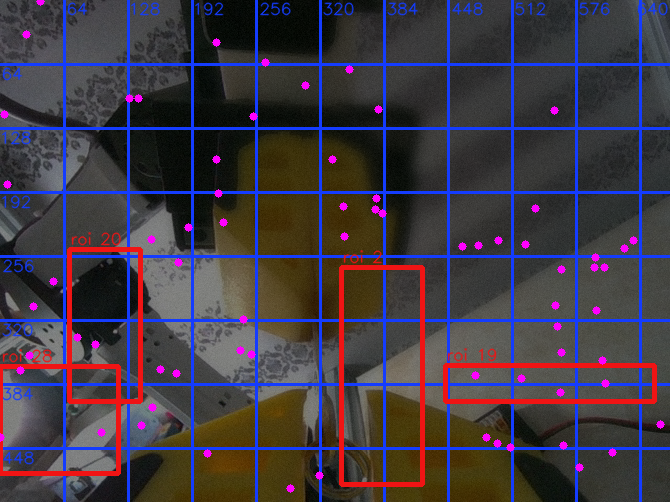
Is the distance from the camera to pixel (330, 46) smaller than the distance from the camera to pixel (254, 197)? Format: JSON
{"result": false}
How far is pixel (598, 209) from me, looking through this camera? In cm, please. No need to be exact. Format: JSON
{"result_cm": 73}
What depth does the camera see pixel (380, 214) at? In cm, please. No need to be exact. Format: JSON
{"result_cm": 11}
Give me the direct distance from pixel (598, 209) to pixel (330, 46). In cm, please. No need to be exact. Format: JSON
{"result_cm": 75}
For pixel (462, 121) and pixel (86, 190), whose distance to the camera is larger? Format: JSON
{"result": "pixel (462, 121)"}
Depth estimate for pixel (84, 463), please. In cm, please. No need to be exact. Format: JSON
{"result_cm": 69}
